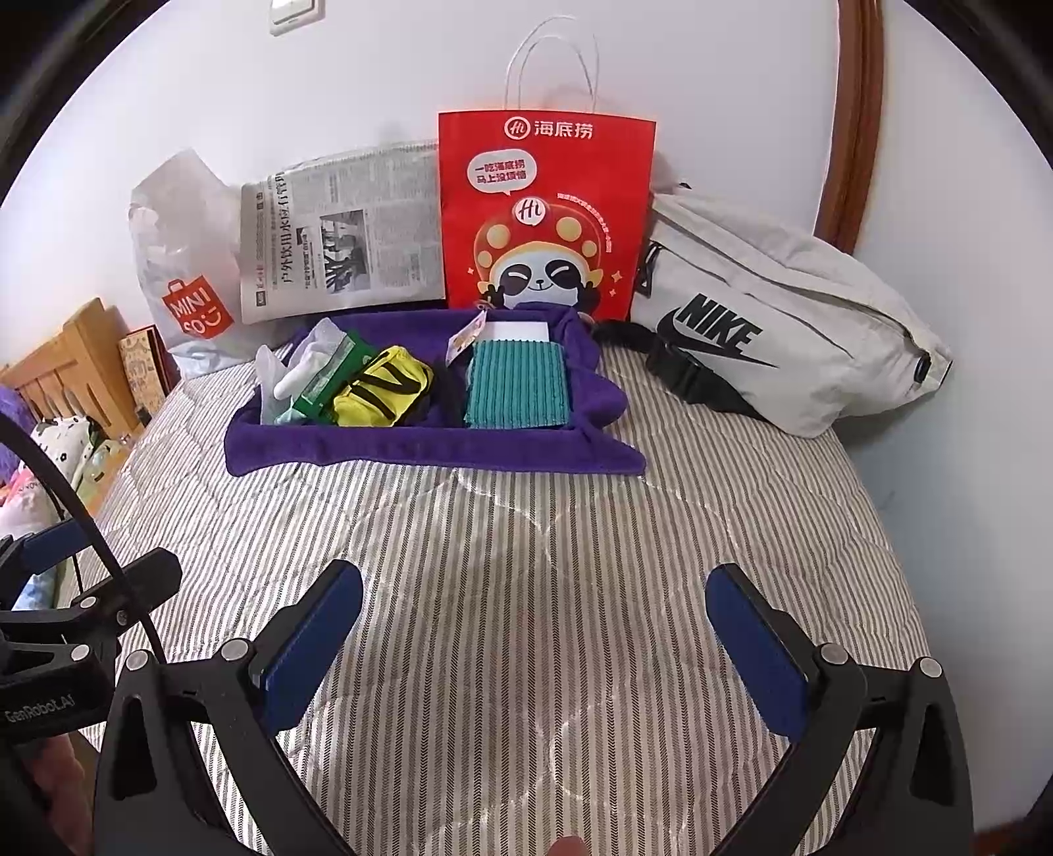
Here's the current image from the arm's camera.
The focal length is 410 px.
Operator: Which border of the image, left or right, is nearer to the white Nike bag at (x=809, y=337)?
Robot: Right.
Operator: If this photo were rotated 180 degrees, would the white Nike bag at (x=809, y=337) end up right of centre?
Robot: No.
